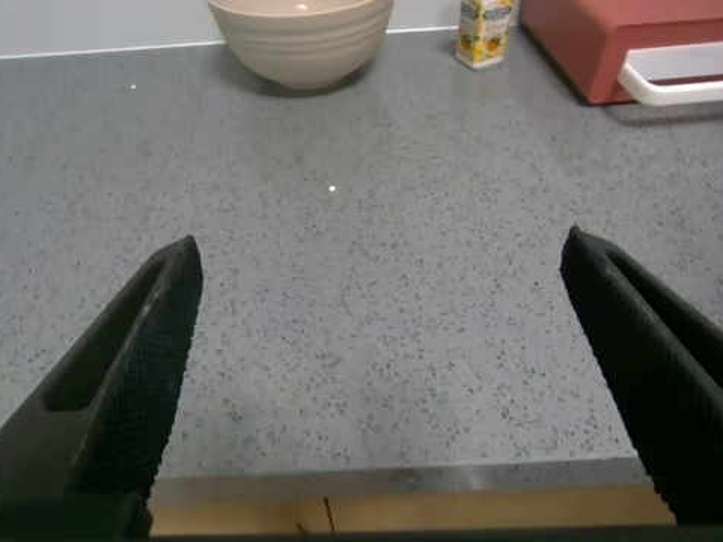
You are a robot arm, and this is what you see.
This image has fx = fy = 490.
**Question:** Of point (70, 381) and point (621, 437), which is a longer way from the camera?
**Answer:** point (621, 437)

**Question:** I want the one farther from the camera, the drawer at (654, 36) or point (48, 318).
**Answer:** drawer at (654, 36)

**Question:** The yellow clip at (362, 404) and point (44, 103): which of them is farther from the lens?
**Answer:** not in frame

